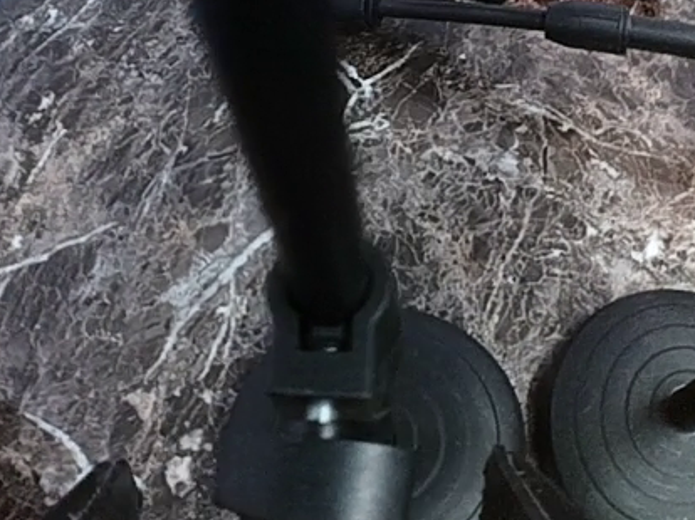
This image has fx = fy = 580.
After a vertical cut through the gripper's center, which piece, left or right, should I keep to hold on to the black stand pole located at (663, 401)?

right

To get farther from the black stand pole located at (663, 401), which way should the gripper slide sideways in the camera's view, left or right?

left

